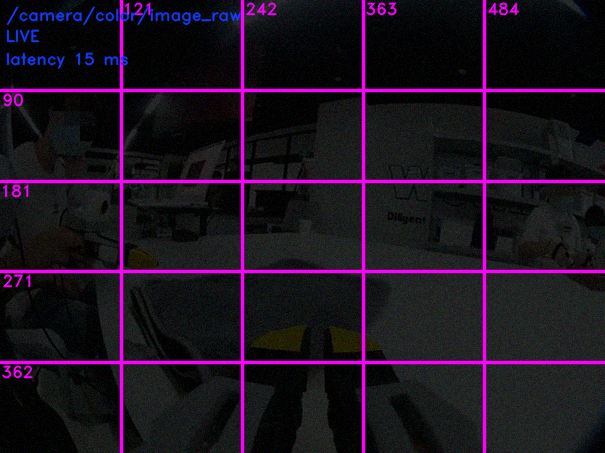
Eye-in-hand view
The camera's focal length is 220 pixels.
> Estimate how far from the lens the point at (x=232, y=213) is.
~2.7 metres
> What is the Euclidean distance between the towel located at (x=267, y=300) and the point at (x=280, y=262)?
~0.2 metres
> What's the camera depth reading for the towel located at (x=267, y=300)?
~0.3 metres
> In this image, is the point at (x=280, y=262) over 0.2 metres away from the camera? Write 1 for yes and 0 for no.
1
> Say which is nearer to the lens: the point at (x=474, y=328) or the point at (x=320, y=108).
The point at (x=474, y=328)
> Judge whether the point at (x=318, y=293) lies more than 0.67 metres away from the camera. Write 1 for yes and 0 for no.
0
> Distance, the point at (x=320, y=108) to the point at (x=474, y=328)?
~3.5 metres
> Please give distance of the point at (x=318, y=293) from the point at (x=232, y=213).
~2.6 metres
